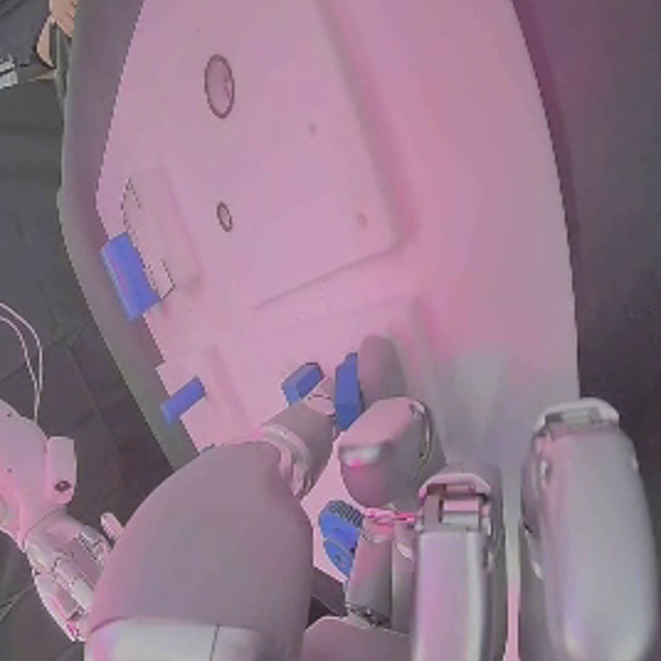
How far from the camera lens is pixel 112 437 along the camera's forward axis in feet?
3.504

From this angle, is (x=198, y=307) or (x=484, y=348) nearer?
(x=484, y=348)

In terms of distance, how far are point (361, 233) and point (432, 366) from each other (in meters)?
0.048

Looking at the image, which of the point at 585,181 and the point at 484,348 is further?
the point at 484,348

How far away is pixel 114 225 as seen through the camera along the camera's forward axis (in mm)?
321

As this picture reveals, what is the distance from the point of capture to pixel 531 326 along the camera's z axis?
0.097 metres

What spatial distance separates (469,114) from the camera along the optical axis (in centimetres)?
9.0

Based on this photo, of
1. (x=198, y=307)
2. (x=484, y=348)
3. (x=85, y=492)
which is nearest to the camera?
(x=484, y=348)

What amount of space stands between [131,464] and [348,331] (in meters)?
1.320

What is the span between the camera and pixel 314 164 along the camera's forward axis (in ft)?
0.403

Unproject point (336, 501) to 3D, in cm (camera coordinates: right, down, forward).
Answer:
(0.4, 8.9, 20.8)

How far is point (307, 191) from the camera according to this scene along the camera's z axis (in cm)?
13.0

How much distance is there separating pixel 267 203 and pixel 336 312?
4.9 centimetres

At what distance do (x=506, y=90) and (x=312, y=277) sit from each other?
0.091 metres

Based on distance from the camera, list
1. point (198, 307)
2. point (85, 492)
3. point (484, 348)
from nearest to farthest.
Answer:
point (484, 348)
point (198, 307)
point (85, 492)

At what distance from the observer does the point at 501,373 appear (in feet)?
0.357

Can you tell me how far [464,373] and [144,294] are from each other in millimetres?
264

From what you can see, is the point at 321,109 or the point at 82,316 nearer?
the point at 321,109

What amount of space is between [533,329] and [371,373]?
2.55 inches

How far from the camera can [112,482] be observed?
105.9 cm

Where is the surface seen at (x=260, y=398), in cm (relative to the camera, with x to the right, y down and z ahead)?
(-4.7, 3.5, 22.2)

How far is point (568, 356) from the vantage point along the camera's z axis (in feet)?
0.302

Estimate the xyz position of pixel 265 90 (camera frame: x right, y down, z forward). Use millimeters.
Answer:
(-25, -78, 126)
